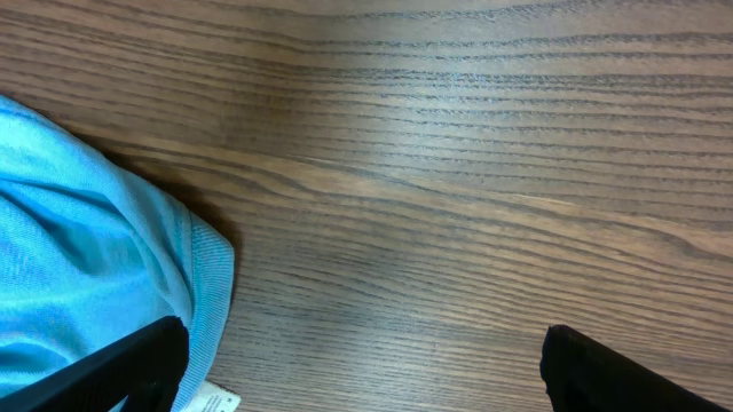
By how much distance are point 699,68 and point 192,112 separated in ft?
0.758

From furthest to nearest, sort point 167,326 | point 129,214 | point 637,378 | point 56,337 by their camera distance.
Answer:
point 56,337
point 129,214
point 167,326
point 637,378

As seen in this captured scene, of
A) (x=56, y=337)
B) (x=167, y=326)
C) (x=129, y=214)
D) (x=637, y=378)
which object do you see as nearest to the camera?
(x=637, y=378)

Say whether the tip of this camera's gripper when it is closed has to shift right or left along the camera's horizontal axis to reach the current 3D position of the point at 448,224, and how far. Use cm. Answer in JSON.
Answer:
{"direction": "right", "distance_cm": 4.1}

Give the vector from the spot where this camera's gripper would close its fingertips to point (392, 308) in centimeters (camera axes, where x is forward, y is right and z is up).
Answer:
(9.6, 1.4, -1.8)

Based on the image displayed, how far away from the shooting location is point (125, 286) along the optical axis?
17.9 cm

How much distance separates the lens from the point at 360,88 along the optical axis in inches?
6.49

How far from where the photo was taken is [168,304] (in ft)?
0.585

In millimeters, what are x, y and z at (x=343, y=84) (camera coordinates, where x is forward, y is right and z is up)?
(164, -11, 54)

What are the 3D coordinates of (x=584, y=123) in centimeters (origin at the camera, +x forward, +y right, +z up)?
(17.3, 10.2, 4.0)

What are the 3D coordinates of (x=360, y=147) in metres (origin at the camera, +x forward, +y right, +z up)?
(0.171, -0.003, 0.028)

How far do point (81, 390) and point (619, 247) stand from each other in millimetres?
218

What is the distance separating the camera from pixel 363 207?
0.583 feet

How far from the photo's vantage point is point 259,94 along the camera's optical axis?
16.3 cm

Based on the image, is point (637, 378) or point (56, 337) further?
point (56, 337)

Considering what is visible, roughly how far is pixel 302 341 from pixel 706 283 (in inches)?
8.53

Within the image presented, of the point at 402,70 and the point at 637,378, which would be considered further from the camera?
the point at 402,70

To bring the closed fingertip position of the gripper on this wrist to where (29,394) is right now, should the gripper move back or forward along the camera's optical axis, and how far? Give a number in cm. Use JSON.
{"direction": "back", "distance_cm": 3.8}

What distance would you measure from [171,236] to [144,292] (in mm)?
43

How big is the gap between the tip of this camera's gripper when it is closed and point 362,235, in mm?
88

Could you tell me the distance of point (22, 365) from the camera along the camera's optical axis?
0.179 metres

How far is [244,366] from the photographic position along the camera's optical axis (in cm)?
19.6

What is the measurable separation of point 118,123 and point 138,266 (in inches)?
2.60

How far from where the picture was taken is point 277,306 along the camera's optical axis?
188 millimetres

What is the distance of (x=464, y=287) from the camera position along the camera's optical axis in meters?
0.191

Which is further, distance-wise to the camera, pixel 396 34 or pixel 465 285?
pixel 465 285

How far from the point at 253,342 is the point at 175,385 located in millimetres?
106
